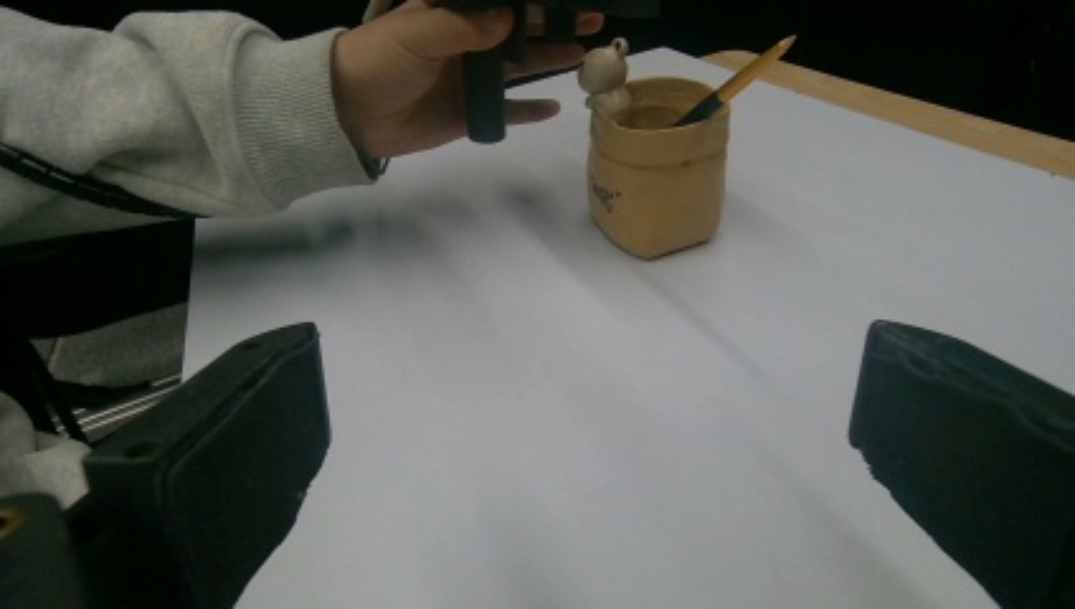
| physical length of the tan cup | 10.3 centimetres |
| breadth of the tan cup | 7.2 centimetres |
